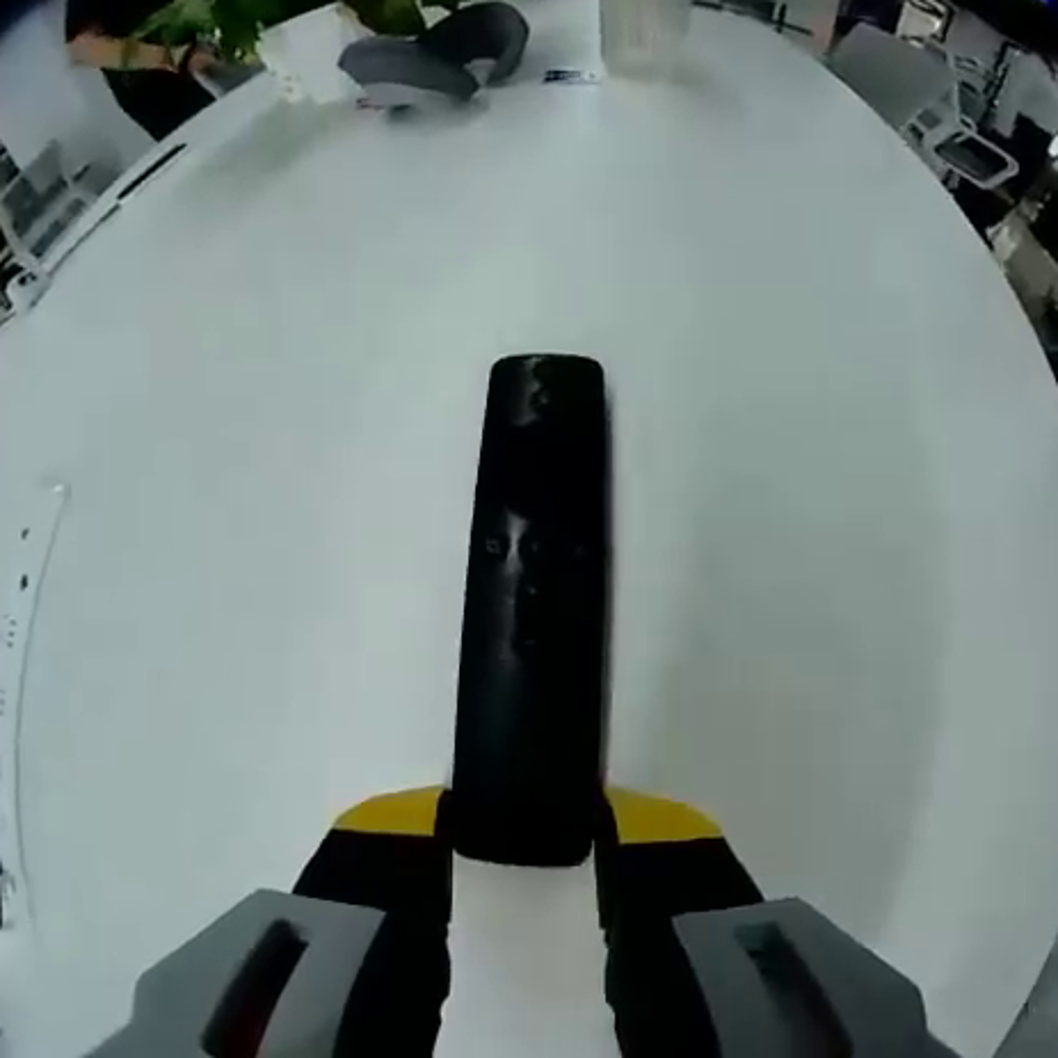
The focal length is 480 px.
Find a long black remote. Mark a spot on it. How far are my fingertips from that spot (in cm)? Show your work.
Where the fingertips would meet: pixel (523, 735), depth ≈ 12.4 cm
Long black remote: pixel (524, 805), depth ≈ 10.6 cm
Ahead = object depth - fingertip depth = 10.6 - 12.4 = -1.8 cm
Right of the fingertips ≈ 0.1 cm
Down from the fingertips ≈ 1.2 cm
Total distance = √(ahead² + right² + down²) = √((-1.8)² + 0.1² + 1.2²) = 2.2 cm
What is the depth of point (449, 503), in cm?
15.2
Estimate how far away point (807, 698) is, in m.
0.127
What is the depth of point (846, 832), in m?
0.112
